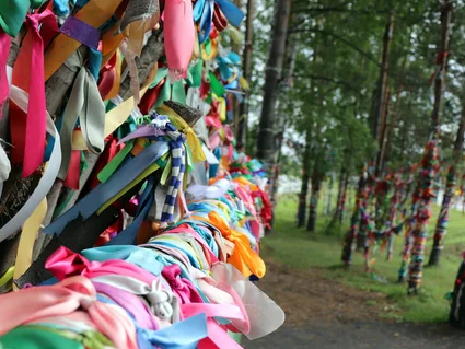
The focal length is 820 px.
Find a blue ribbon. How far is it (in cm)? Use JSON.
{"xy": [108, 187], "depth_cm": 124.1}
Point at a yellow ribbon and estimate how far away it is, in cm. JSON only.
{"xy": [28, 240], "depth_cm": 114.2}
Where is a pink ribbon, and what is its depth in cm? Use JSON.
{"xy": [35, 86], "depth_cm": 104.7}
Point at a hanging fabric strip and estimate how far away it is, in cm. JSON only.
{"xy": [42, 183], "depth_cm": 108.7}
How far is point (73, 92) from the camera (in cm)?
115.4
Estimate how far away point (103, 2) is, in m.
1.092
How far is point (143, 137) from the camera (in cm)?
128.0
